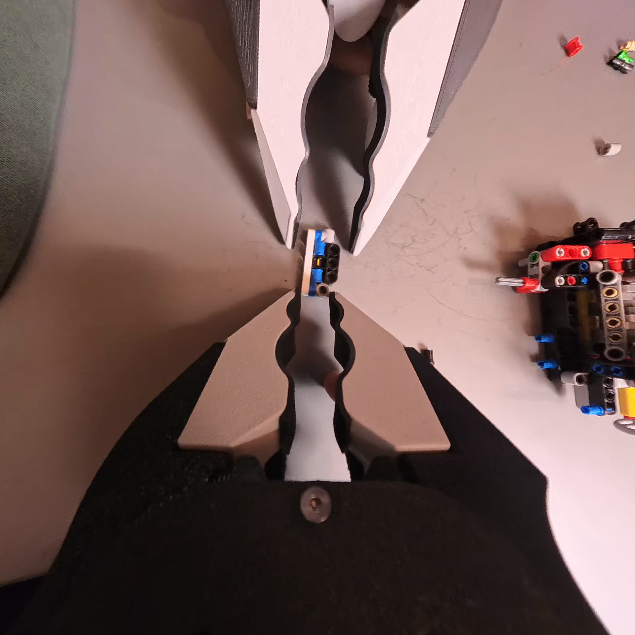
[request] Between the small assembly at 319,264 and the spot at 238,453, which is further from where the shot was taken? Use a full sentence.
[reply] Looking at the spot at 238,453 and the small assembly at 319,264, the one further back is the small assembly at 319,264.
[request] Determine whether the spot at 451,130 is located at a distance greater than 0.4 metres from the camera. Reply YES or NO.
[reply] NO
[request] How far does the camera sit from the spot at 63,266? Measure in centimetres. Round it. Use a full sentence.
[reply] The z-distance from the camera to the spot at 63,266 is 14 centimetres.
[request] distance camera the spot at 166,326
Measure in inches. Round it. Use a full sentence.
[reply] The z-distance from the camera to the spot at 166,326 is 6 inches.
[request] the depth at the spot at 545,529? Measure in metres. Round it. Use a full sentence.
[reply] Looking through the camera, the spot at 545,529 is about 0.05 metres away.
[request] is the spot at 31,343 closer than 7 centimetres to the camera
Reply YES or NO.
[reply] NO
